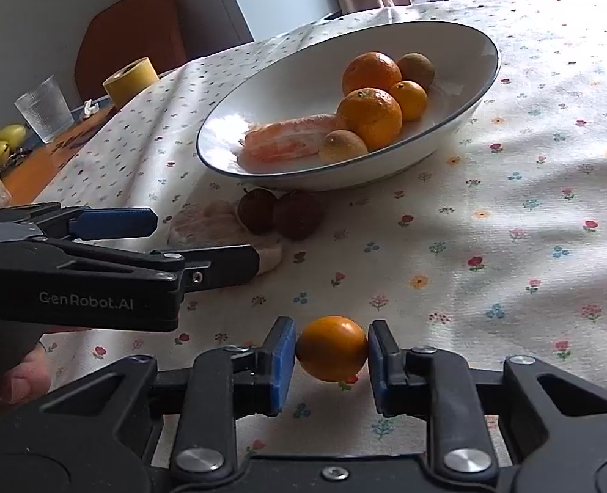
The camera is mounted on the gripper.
Using depth, how far is the spot at (78, 457) from the spot at (557, 206)?
20.7 centimetres
Is the spot at (47, 181) further back in the scene than the spot at (339, 413)? Yes or no?
yes
What depth does the camera see the spot at (388, 13) at?
47.9 centimetres
